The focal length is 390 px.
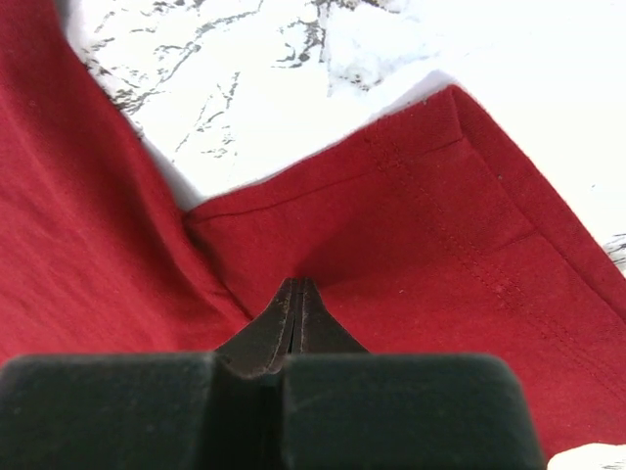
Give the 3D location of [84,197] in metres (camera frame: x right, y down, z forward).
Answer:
(-0.080, -0.014, 0.132)

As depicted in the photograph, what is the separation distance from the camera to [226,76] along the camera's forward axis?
11.3cm

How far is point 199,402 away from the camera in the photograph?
33 millimetres

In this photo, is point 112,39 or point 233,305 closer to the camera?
point 112,39

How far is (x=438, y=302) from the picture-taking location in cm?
14.8

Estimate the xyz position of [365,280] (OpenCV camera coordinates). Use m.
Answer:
(0.019, 0.017, 0.147)

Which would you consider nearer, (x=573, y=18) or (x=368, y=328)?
(x=573, y=18)

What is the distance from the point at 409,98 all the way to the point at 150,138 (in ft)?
0.283

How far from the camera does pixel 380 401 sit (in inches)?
1.23

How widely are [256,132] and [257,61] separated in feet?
0.070

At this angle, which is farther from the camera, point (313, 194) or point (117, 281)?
point (117, 281)

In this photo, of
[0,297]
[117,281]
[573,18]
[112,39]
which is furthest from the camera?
[0,297]

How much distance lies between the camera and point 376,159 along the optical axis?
0.119 m

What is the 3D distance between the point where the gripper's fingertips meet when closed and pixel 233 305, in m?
0.033

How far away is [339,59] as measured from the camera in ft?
0.343

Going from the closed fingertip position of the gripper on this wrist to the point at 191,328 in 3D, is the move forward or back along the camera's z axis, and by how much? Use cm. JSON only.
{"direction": "forward", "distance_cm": 2.2}

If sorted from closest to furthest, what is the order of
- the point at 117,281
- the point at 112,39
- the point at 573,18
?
the point at 573,18 < the point at 112,39 < the point at 117,281

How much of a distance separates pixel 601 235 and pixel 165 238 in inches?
5.91

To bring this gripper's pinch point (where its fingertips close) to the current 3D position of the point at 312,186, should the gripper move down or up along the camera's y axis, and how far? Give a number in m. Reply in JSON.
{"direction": "up", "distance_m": 0.036}

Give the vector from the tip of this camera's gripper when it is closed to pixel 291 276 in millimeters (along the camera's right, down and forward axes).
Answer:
(-3, -4, 2)

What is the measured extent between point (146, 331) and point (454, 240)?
0.148 metres

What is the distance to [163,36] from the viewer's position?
0.359ft

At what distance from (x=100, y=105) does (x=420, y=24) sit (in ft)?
0.332

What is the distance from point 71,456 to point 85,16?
0.124m

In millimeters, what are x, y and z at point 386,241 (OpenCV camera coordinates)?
(25, 2, 136)

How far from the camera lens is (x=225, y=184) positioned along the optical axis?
13.6 centimetres

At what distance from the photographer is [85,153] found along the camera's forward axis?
12.7cm
